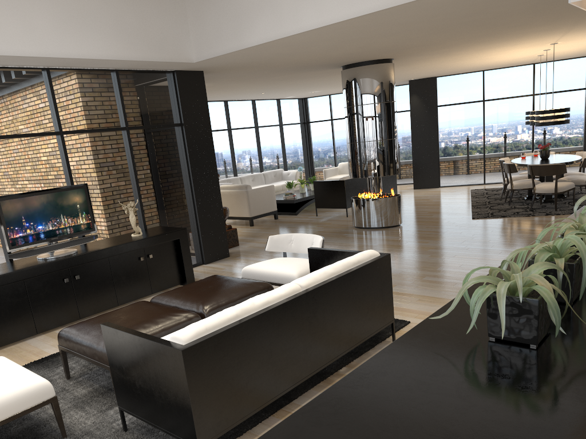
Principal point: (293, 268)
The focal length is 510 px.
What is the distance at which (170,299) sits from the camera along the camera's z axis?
4.43m

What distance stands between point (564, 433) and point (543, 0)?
17.3 feet

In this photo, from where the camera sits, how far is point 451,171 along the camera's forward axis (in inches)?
512

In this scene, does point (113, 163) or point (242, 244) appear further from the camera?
point (242, 244)

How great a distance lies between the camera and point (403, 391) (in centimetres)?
128

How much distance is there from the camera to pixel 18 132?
553 centimetres

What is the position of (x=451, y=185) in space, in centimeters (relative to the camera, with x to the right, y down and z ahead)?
(410, -214, 1310)

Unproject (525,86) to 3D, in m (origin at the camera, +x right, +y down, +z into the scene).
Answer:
(5.48, -4.30, 11.93)

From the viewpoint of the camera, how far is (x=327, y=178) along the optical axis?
44.3ft

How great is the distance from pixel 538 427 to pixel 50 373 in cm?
410

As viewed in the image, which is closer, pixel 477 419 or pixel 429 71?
pixel 477 419

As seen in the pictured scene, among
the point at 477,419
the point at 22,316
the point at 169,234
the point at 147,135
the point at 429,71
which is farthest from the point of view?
the point at 429,71

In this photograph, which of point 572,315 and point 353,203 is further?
point 353,203

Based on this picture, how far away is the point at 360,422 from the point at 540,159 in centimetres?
1006

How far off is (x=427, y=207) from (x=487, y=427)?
9657 mm

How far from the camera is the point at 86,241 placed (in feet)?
18.7

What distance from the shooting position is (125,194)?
6.55 m

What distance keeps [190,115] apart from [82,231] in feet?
7.98

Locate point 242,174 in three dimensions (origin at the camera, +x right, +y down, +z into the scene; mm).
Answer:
(-1328, -2475, 13397)

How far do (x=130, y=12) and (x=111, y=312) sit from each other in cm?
360

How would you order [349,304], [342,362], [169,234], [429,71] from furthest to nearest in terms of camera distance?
[429,71] > [169,234] > [342,362] > [349,304]

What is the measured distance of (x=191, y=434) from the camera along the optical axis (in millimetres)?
2673

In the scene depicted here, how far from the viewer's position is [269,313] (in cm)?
298
